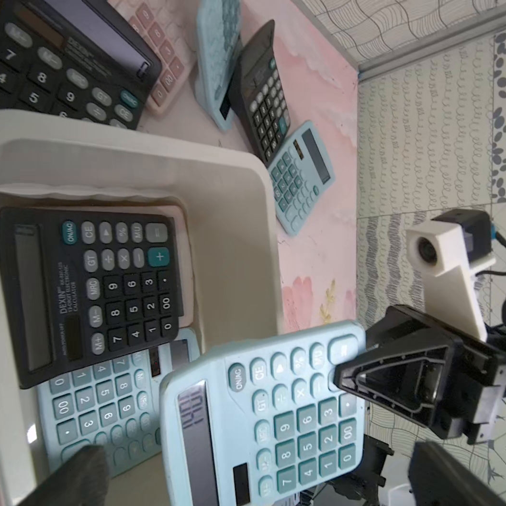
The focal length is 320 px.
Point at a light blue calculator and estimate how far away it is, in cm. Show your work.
Location: (260, 427)
Opposite edges: (252, 340), (283, 497)
Span in pixels = sqrt((283 - 252)^2 + (497 - 340)^2) = 160 px
Actual span ≈ 11.1 cm
Depth = focal length * actual span / span in pixels = 320 * 11.1 / 160 = 22.2 cm
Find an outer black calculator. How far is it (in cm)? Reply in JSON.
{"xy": [257, 94], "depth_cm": 43.7}
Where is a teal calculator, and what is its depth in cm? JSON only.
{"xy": [225, 32], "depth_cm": 36.1}
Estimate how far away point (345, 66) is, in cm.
71.1
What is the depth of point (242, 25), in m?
0.462
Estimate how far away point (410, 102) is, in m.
0.762
